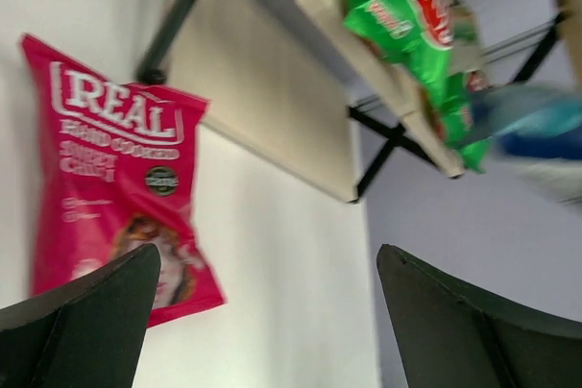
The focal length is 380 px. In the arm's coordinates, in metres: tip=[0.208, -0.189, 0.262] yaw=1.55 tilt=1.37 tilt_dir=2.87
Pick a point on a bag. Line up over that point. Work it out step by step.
Bag: pixel (117, 143)
Spot straight below the gripper: (25, 305)
Gap right in the image: about 0.027 m
Gap up in the image: about 0.145 m
Image right, in the arm's axes = (cos(yaw), sin(yaw)) = (cos(1.55), sin(1.55)) = (0.021, 1.000)
Image up, in the arm's axes = (-sin(yaw), cos(yaw)) = (-1.000, 0.021)
Move = gap right * image right + gap up * image up = 0.027 * (0.021, 1.000) + 0.145 * (-1.000, 0.021) = (-0.144, 0.030) m
New position = tip + move = (0.208, -0.189) + (-0.144, 0.030) = (0.064, -0.159) m
Distance to move = sqrt((-0.144)^2 + 0.030^2) = 0.147 m
Lined up before moving (within 0.02 m)? 0.147 >= 0.02, so no
